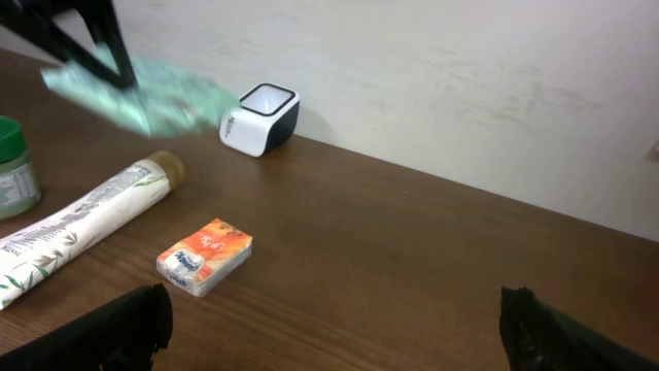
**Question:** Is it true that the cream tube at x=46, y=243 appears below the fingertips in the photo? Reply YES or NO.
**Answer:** NO

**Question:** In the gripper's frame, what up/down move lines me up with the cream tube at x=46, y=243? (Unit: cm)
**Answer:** 8.7 centimetres down

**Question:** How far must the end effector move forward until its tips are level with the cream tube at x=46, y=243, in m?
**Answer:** around 0.154 metres

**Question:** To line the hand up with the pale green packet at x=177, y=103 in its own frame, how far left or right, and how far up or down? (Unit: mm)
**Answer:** 113 millimetres to the left; 23 millimetres up

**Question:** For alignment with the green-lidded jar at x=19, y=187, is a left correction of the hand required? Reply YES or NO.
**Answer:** YES

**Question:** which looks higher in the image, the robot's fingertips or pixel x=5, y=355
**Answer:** the robot's fingertips

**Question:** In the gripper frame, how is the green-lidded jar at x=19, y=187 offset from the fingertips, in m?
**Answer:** 0.298 metres to the left; 0.064 metres down; 0.215 metres forward

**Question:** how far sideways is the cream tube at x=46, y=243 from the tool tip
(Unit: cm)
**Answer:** 23.2 centimetres to the left

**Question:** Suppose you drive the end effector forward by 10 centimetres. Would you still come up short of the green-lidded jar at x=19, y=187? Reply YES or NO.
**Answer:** YES

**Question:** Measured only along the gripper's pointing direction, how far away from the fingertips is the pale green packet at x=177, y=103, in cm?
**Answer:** around 17.9 centimetres

